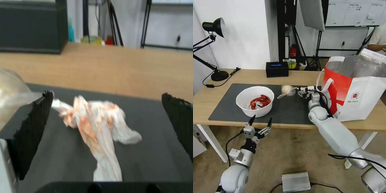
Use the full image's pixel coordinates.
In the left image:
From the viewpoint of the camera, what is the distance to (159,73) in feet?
1.007

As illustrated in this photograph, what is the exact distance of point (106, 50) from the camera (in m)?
0.412

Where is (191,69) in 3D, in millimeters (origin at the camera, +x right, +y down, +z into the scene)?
(242, -51, 330)

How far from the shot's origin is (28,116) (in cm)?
8.2

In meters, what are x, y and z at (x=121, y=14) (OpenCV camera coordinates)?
(0.450, -1.129, 2.387)

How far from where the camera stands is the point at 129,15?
7.788 feet

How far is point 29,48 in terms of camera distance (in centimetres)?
36.0

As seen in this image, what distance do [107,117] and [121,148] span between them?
0.030 m

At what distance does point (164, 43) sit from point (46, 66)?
2.780 meters

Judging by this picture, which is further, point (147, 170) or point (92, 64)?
point (92, 64)

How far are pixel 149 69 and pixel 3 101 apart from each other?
11.77 inches

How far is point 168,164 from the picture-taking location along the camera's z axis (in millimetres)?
137

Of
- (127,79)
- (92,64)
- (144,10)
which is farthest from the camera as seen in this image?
(144,10)

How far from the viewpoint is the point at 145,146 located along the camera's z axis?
0.495 ft

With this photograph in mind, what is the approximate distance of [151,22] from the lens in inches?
95.62

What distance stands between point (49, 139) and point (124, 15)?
8.455 feet

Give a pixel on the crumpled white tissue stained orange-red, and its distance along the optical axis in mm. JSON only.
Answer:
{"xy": [98, 126], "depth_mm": 138}

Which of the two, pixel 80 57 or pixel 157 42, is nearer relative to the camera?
pixel 80 57
